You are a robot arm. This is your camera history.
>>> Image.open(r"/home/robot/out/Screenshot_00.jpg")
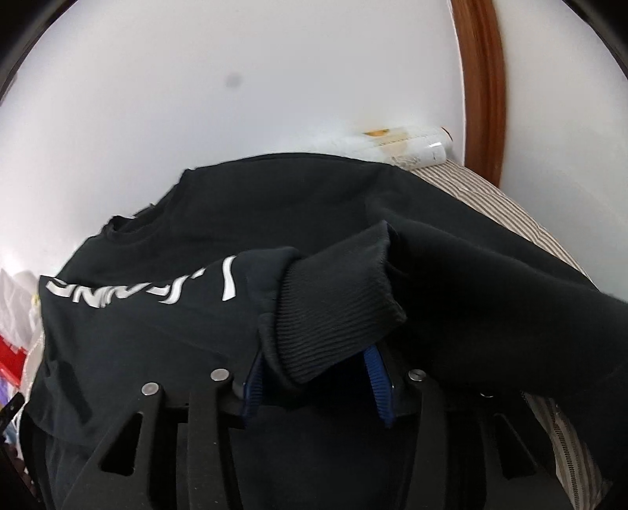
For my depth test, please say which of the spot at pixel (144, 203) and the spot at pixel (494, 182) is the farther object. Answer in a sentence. It's the spot at pixel (494, 182).
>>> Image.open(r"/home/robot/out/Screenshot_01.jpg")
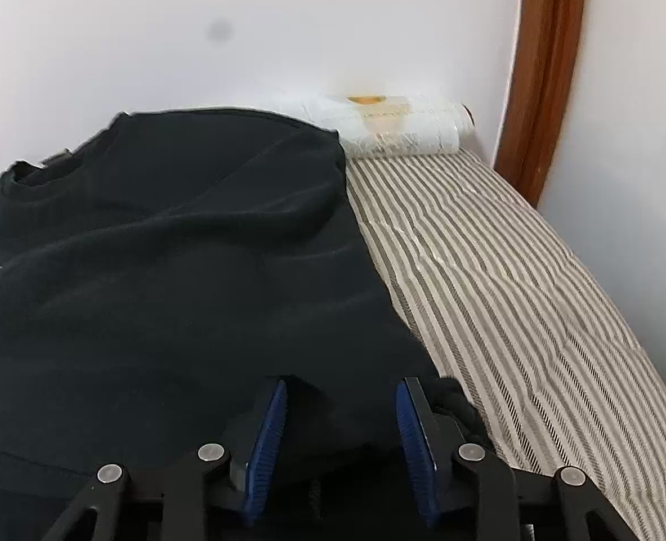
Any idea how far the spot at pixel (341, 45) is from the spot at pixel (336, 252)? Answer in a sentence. They're about 9.9 inches apart.
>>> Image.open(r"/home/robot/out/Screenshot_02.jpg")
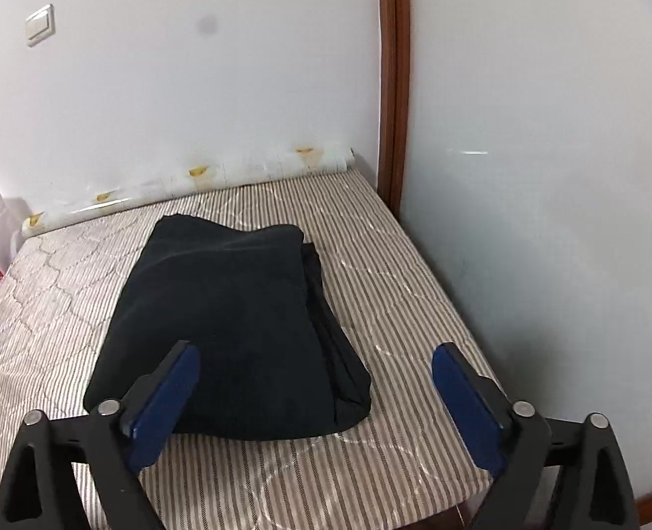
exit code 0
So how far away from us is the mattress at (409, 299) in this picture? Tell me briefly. 16.6 inches from the camera.
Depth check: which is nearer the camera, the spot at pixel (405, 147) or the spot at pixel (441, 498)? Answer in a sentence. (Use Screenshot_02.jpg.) It looks like the spot at pixel (441, 498) is nearer.
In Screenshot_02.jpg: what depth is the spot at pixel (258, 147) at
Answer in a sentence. It's roughly 26.4 inches from the lens.
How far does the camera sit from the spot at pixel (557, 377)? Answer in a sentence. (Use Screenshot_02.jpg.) The spot at pixel (557, 377) sits about 12.4 inches away.
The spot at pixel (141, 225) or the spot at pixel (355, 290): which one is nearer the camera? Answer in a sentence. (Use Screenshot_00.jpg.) The spot at pixel (355, 290) is in front.
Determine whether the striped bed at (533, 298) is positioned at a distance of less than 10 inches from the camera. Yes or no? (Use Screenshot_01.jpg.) yes
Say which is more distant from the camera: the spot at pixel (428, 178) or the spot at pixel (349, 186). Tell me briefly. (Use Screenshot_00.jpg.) Looks like the spot at pixel (428, 178).
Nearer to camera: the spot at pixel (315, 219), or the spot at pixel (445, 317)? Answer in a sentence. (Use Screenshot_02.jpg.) The closer one is the spot at pixel (445, 317).
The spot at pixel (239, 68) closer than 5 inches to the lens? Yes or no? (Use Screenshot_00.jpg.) no
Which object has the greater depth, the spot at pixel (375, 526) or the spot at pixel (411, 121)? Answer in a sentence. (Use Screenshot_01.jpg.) The spot at pixel (411, 121) is farther.
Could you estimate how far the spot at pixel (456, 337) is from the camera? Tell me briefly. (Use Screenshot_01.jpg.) Looks like 7.1 inches.
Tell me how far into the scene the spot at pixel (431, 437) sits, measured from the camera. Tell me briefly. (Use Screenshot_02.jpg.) Approximately 10.3 inches.
